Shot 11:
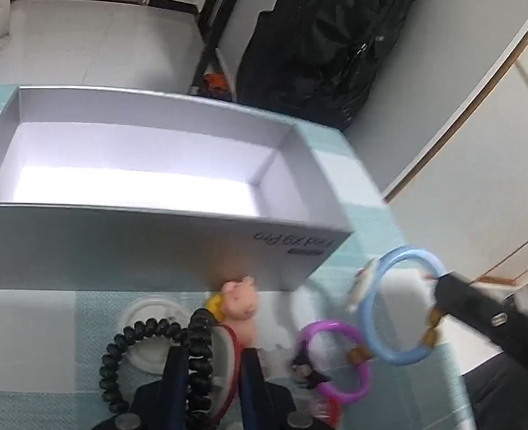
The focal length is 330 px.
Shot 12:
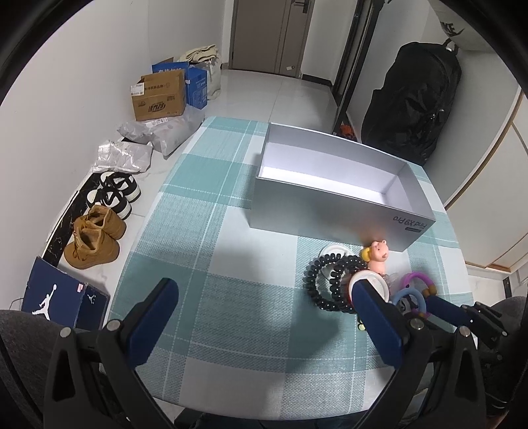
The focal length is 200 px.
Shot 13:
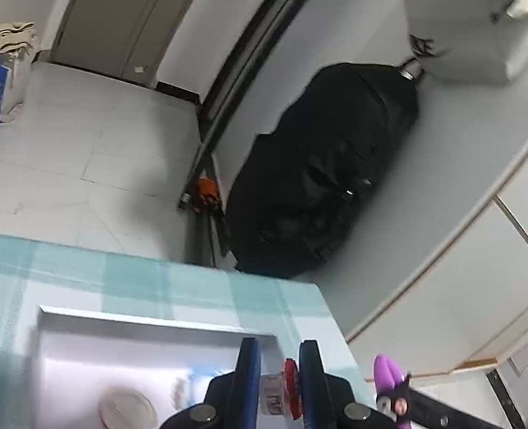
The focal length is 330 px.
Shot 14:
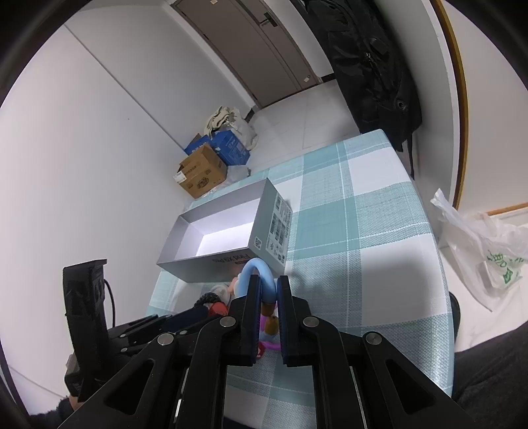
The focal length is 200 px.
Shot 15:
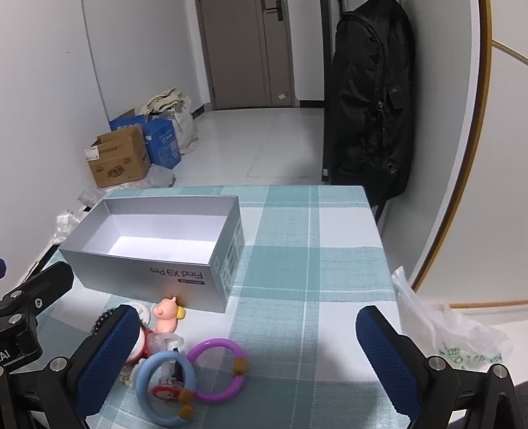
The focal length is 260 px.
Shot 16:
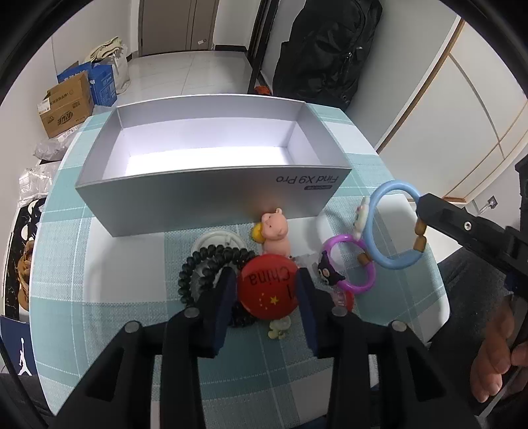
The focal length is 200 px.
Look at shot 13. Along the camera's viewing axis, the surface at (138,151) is 1399 mm out.
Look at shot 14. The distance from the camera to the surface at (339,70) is 313 mm.
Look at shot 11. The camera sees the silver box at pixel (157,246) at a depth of 137 mm.
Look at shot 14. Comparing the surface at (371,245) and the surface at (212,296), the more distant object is the surface at (212,296).
